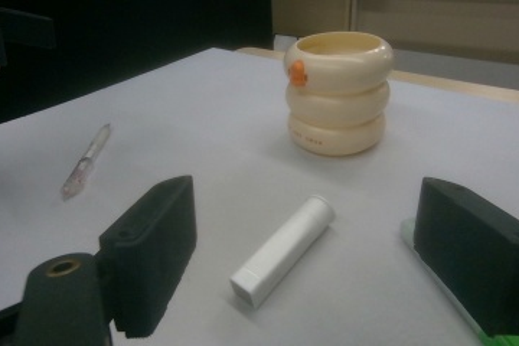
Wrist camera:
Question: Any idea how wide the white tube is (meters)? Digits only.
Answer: 0.024

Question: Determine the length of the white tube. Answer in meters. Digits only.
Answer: 0.088

